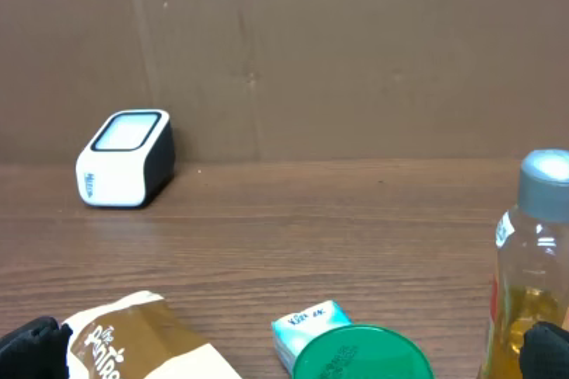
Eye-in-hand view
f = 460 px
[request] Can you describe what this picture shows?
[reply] A white and black device, a brown and white packet, a small blue and white box, a container with a green lid and a bottle of amber liquid sit on a wooden surface, with black gripper tips at the edges.
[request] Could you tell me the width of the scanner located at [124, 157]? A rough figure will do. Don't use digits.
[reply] five inches
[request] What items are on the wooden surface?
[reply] Boxy device, packet, small box, lidded container, bottle
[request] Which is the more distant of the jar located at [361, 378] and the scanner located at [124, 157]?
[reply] the scanner
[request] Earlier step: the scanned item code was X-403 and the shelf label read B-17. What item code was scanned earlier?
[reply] The scanned item code was X-403.
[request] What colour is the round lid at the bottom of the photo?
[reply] Green
